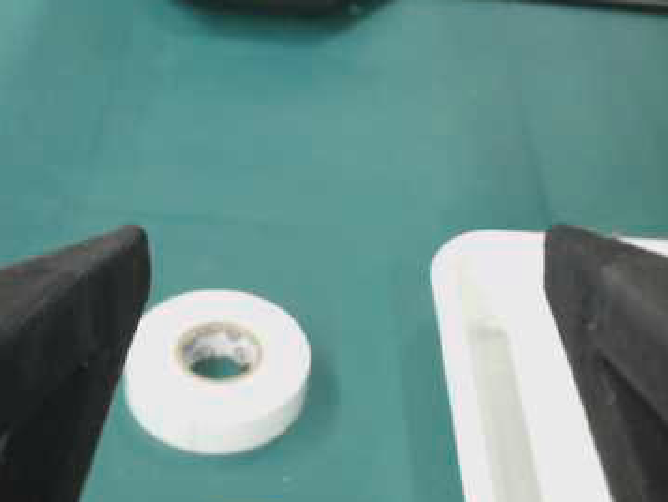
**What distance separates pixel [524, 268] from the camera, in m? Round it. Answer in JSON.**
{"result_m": 0.53}

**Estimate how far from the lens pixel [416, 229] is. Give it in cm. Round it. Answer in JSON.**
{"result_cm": 59}

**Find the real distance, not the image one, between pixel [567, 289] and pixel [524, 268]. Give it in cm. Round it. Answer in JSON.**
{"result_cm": 39}

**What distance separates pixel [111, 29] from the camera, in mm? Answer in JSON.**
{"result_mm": 704}

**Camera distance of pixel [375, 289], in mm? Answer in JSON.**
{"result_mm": 554}

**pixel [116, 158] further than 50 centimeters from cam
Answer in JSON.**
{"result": true}

